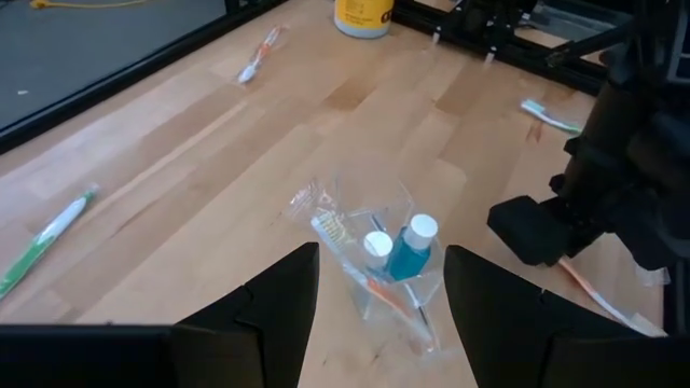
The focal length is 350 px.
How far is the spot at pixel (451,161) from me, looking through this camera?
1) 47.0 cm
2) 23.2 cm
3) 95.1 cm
1) 47.0 cm
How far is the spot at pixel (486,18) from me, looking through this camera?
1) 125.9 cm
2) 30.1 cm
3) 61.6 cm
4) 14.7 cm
3) 61.6 cm
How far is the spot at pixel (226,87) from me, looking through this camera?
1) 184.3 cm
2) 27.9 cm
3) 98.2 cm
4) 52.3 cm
4) 52.3 cm
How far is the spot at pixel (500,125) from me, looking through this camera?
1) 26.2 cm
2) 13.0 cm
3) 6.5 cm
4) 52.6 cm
4) 52.6 cm
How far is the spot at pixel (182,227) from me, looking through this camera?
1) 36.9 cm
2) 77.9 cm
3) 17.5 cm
1) 36.9 cm
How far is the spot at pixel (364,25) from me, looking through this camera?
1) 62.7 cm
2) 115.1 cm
1) 62.7 cm
